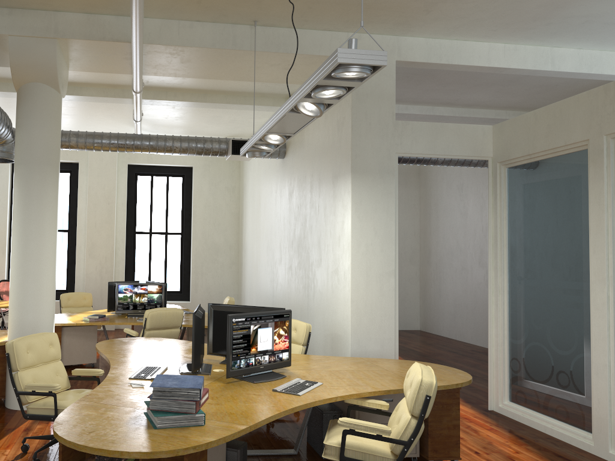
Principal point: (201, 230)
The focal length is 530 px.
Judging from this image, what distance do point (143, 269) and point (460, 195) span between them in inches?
466

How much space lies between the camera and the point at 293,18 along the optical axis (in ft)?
19.6

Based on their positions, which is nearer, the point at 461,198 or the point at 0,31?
the point at 0,31

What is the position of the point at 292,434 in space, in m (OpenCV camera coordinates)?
(0.91, 2.03, 5.29)

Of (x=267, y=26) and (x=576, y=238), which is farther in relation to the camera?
(x=267, y=26)

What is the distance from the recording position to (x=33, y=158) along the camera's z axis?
608cm

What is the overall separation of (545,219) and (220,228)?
7998 mm

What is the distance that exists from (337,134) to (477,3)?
6.56ft

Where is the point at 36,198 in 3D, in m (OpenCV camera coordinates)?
(-1.88, -0.36, 6.07)

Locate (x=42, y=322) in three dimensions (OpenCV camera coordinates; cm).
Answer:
(-181, 105, 606)

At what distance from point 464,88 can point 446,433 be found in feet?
19.0

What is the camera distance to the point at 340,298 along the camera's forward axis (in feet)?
21.2

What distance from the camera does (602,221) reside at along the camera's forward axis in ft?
16.1

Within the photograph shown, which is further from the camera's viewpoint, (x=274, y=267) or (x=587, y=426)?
(x=274, y=267)

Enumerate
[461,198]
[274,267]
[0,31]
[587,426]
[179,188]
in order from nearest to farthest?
[587,426], [0,31], [274,267], [461,198], [179,188]

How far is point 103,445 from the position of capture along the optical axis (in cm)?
283

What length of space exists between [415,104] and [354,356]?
16.7ft

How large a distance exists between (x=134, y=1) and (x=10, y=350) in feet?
10.7

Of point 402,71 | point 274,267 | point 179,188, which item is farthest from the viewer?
point 179,188

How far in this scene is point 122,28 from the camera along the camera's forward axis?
5.98m

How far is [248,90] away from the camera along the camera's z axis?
8566 mm

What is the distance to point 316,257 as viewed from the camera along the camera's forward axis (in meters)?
7.34

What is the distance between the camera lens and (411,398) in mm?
3473
